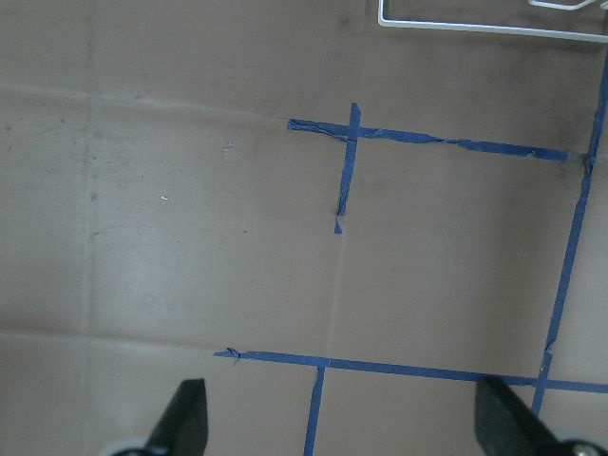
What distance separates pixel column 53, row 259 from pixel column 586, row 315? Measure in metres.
approx 0.555 metres

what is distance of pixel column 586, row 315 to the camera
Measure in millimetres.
That's 466 millimetres.

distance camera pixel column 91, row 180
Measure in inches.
That's 17.0 inches.

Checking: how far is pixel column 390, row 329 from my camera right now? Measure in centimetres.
Around 46.5 centimetres.

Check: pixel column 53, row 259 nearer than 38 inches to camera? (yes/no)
yes

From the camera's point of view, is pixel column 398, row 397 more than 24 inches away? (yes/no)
no

